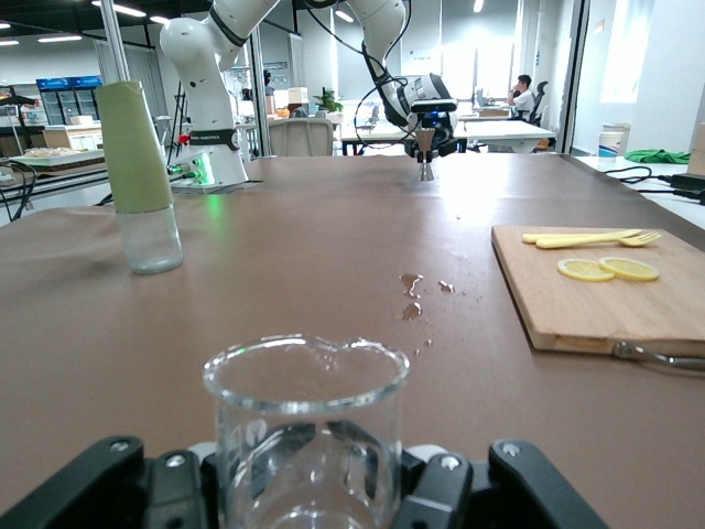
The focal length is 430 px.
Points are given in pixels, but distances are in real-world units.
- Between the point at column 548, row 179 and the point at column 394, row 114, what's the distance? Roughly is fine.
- 17 in
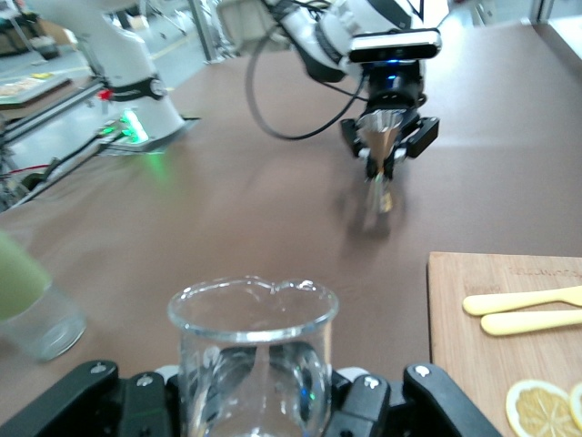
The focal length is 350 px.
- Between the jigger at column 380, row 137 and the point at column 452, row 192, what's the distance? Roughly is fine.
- 8 in
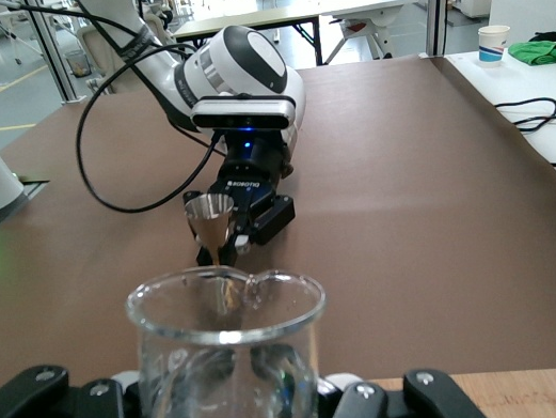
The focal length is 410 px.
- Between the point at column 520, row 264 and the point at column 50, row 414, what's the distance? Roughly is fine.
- 20 in
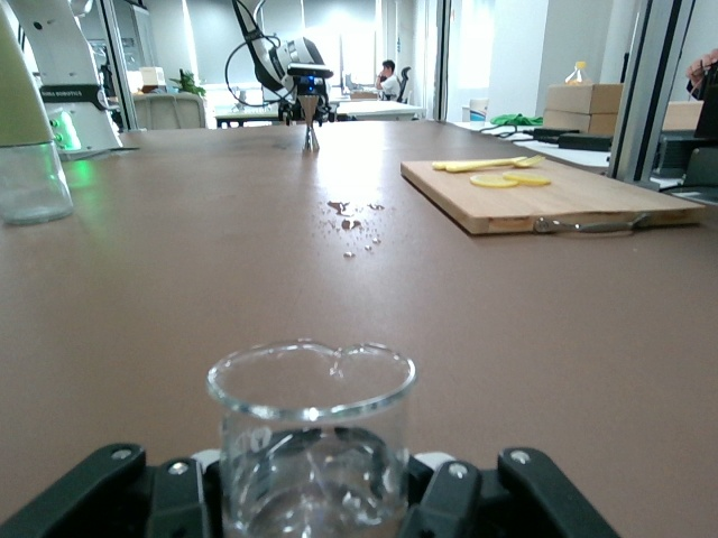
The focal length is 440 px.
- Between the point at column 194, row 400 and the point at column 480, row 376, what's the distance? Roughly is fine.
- 5 in
